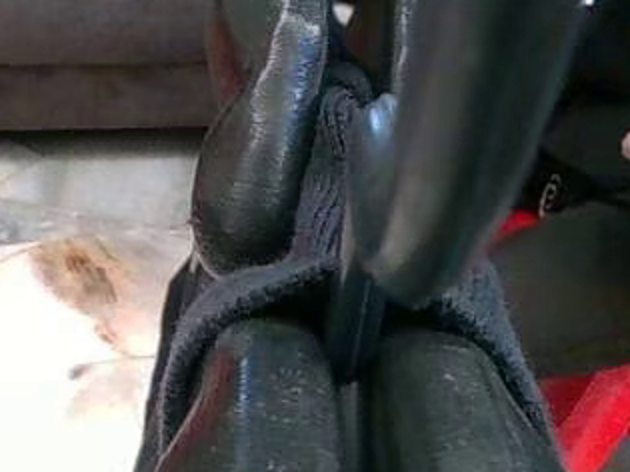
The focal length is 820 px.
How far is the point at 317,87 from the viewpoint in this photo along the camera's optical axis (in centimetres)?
10.7

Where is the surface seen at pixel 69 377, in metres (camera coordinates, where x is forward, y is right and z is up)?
(1.004, -0.315, -0.181)

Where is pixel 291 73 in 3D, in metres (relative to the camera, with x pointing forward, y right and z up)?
(0.104, -0.003, 0.021)

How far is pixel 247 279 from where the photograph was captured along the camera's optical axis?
80 millimetres

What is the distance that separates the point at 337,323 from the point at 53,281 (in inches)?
43.40

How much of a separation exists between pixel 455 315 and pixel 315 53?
0.151 ft

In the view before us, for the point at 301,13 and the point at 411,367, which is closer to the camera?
the point at 411,367

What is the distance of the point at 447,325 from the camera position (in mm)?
75

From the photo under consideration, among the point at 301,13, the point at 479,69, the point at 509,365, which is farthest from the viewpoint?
the point at 301,13

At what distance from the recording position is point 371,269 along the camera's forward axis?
6.1cm

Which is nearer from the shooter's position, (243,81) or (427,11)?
(427,11)

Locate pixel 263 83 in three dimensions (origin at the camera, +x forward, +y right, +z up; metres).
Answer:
(0.104, -0.007, 0.020)

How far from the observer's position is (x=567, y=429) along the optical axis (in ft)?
2.387

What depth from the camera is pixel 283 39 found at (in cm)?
10.6

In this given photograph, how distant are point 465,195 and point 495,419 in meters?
0.018

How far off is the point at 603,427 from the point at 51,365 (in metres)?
0.660

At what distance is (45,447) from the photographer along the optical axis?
92.0cm

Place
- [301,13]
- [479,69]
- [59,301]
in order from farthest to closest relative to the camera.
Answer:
[59,301] → [301,13] → [479,69]

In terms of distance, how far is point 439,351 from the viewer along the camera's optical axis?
0.072 metres

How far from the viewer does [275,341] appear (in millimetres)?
72

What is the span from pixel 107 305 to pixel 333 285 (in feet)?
3.539

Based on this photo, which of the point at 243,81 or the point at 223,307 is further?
the point at 243,81
